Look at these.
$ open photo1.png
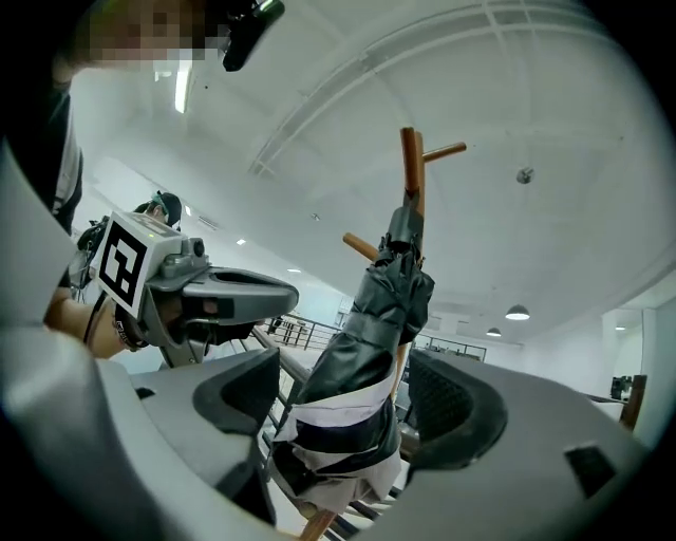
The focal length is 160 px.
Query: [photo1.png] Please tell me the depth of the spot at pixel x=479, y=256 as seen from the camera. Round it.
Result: around 2.9 m
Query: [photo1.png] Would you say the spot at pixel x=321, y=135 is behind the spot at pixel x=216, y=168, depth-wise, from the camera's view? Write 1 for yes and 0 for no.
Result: 0
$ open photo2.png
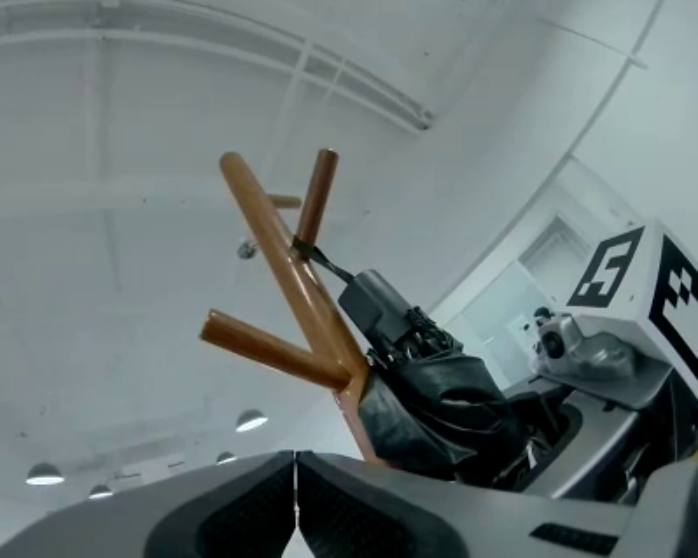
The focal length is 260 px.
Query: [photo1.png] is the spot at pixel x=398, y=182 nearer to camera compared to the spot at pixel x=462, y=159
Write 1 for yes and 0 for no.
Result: 0
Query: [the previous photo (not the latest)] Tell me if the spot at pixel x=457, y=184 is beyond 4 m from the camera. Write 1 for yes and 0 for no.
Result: 0
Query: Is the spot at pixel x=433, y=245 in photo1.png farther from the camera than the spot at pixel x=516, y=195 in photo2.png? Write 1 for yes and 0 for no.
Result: 1
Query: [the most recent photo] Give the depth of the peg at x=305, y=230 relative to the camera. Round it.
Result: around 0.2 m
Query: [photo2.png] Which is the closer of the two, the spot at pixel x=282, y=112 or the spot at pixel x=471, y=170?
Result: the spot at pixel x=282, y=112
